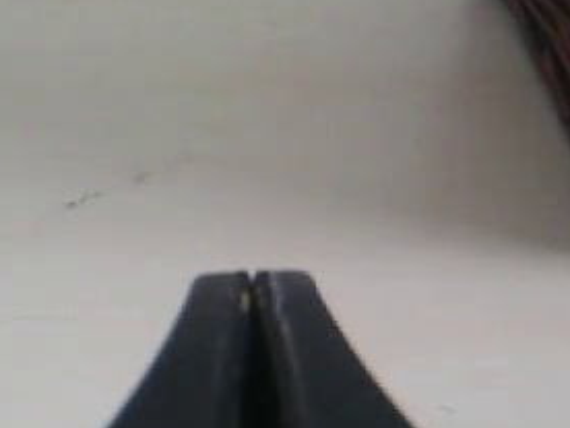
Which is the more distant of pixel (x=354, y=383) and pixel (x=58, y=77)?
=> pixel (x=58, y=77)
Does pixel (x=428, y=71) lie beyond 23 centimeters of the camera?
=> yes
From the camera, how far is pixel (x=153, y=29)?
=> ~46.4 centimeters
Say the depth of pixel (x=401, y=13).
=> ~49.4 centimeters
How far from the camera would you say pixel (x=535, y=255) is?
=> ~37.9 centimeters
How far away does pixel (x=145, y=139) sit from the point where this was shot?
=> ~40.5 centimeters
What's the distance between pixel (x=401, y=13) and pixel (x=58, y=77)?
=> ~17.2 centimeters
